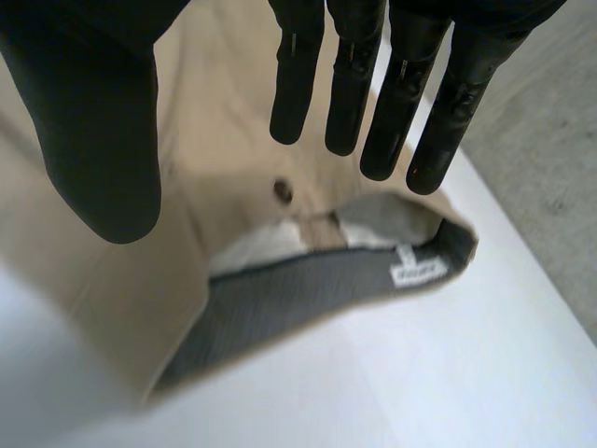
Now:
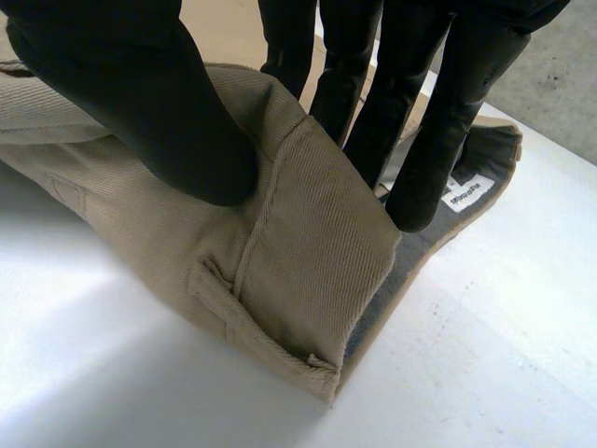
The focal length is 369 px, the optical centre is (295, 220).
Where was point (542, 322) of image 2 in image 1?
[416, 394]
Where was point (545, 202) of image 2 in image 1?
[487, 306]
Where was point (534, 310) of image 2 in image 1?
[415, 382]
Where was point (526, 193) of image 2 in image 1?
[475, 292]
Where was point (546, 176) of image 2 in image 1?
[504, 286]
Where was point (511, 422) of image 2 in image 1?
out of view
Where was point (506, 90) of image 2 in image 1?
[516, 197]
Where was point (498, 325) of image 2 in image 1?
[379, 380]
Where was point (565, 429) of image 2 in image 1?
out of view
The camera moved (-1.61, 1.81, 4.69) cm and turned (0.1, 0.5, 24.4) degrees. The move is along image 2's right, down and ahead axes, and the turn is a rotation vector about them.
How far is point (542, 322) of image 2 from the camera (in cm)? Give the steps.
Same point in image 1: (416, 394)
Lens distortion: small
Without the rotation = (416, 394) rotated by (-0.1, -0.5, -24.4) degrees = (474, 329)
Shift in x = 474 − 542 = -68 px
Pixels from centre = 474 − 295 = 179 px
Depth = (focal length × move right − pixels from centre × move ahead) ÷ shift = (369 × (-1.61) − 179 × 4.69) ÷ (-68) = (-594.09 − 839.51) ÷ (-68) = -1433.6 ÷ (-68) = 21.1 cm
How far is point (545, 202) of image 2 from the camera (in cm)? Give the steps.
Same point in image 1: (487, 306)
Lens distortion: small
Without the rotation = (487, 306) rotated by (-0.1, -0.5, -24.4) degrees = (501, 220)
Shift in x = 501 − 545 = -44 px
Pixels from centre = 501 − 295 = 206 px
Depth = (focal length × move right − pixels from centre × move ahead) ÷ shift = (369 × (-1.61) − 206 × 4.69) ÷ (-44) = (-594.09 − 966.14) ÷ (-44) = -1560.23 ÷ (-44) = 35.5 cm
